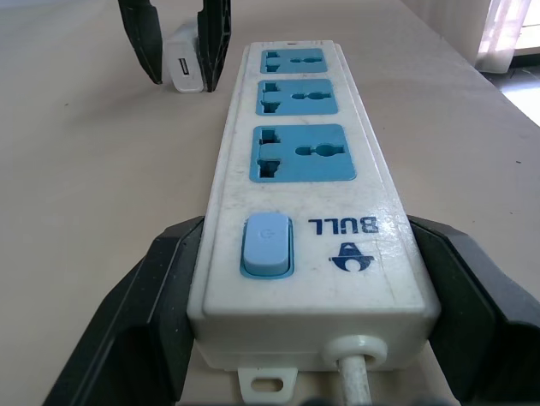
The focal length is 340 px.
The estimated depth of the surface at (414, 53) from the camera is 0.245 meters.
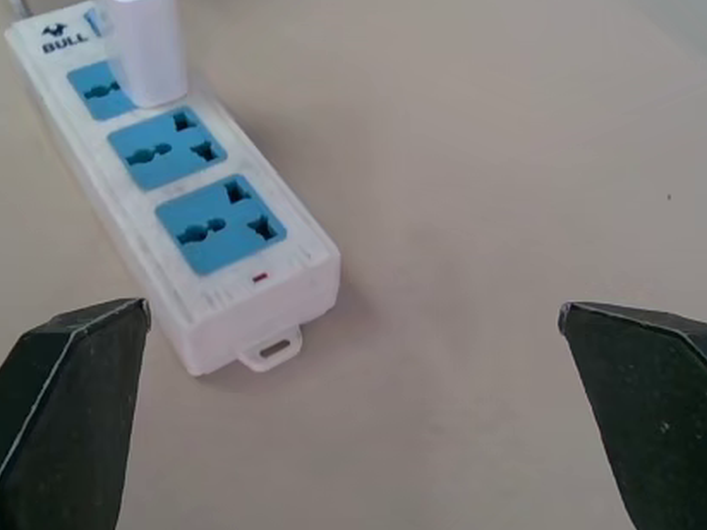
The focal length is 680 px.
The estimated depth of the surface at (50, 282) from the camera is 0.240 meters.
